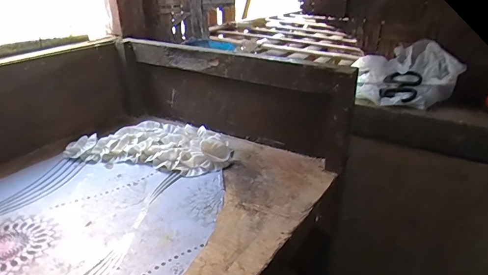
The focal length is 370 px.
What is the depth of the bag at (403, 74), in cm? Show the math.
Edge pixels: (355, 97), (466, 65)
Physical size ≈ 20.9 cm
Size in the image = √((466 − 355)² + (97 − 65)²) = 116 px
Distance = focal length × physical size / size in the image = 370 × 20.9 / 116 = 66.7 cm
